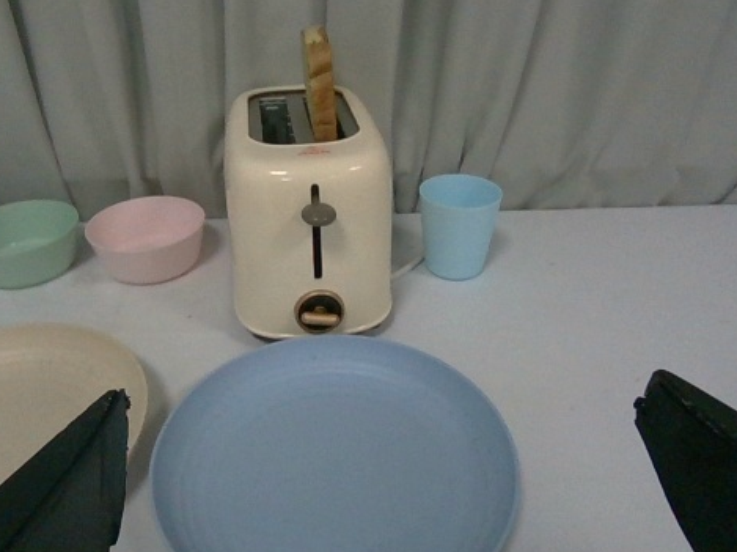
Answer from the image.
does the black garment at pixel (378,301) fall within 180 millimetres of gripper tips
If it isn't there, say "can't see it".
can't see it

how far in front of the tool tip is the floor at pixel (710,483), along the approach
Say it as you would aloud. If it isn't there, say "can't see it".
can't see it

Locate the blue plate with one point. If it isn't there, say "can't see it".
(335,472)

